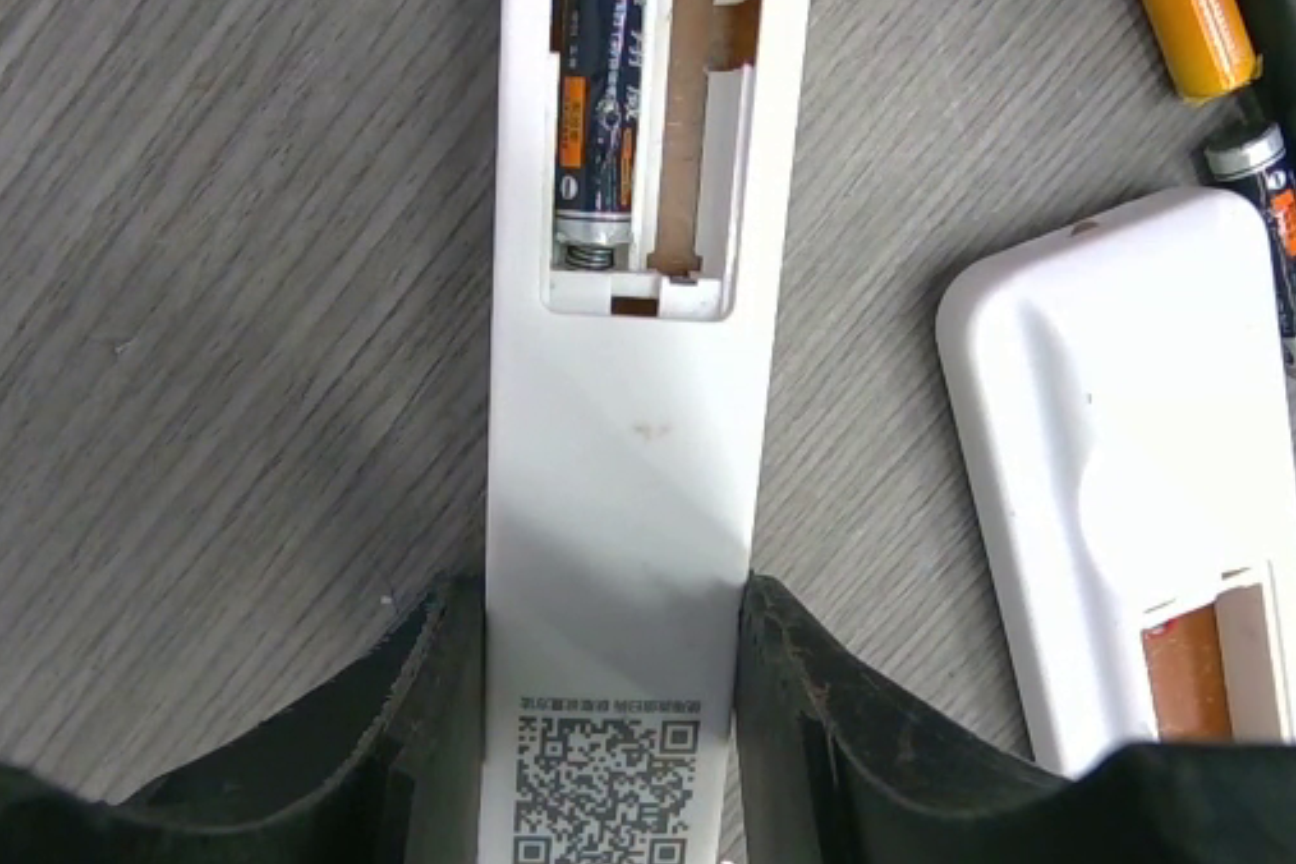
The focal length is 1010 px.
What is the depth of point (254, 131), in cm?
12.9
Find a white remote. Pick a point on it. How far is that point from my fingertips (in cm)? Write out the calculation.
Where the fingertips would meet: at (611, 594), depth ~ 14.9 cm
White remote: at (627, 440), depth ~ 12.6 cm
Forward = object depth - fingertip depth = 12.6 - 14.9 = -2.3 cm
Right of the fingertips ~ 0.3 cm
Down from the fingertips ~ -2.2 cm
Distance = sqrt(forward**2 + right**2 + down**2) = sqrt((-2.3)**2 + 0.3**2 + (-2.2)**2) = 3.2 cm
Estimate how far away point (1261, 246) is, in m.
0.143
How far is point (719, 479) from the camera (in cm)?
12.8
